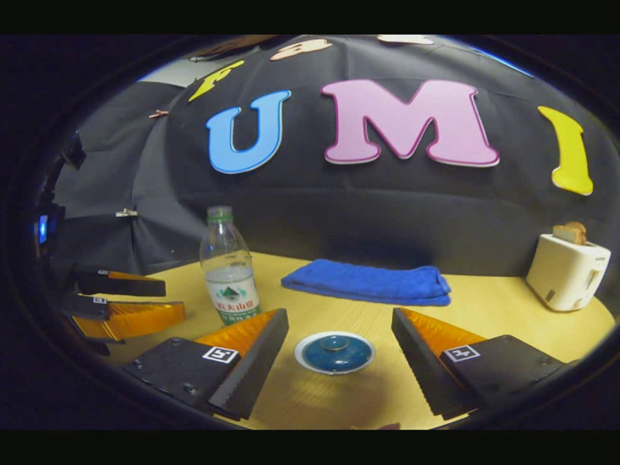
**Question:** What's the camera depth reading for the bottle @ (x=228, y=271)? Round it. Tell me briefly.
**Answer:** In this image, the depth of the bottle @ (x=228, y=271) is roughly 0.20 m.

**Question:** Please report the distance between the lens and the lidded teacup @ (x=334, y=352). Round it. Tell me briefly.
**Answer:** From the lens, the lidded teacup @ (x=334, y=352) is about 0.18 m away.

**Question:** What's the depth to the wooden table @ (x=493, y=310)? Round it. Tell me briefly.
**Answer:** The wooden table @ (x=493, y=310) lies at roughly 0.19 m from the camera.

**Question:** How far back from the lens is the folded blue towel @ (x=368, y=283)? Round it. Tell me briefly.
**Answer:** From where the picture was taken, the folded blue towel @ (x=368, y=283) is about 0.37 m away.

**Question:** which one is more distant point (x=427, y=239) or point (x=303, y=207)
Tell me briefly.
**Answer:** When point (x=427, y=239) and point (x=303, y=207) are compared by camera distance, the farther is point (x=303, y=207).

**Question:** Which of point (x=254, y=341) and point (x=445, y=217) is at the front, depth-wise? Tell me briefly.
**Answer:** Point (x=254, y=341) and point (x=445, y=217) differ in depth, and the closer of them is point (x=254, y=341).

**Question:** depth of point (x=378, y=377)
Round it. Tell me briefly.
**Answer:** The depth of point (x=378, y=377) is 0.14 m.

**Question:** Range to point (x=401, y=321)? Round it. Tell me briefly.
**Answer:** From the viewpoint of this photo, point (x=401, y=321) is 0.11 m away.

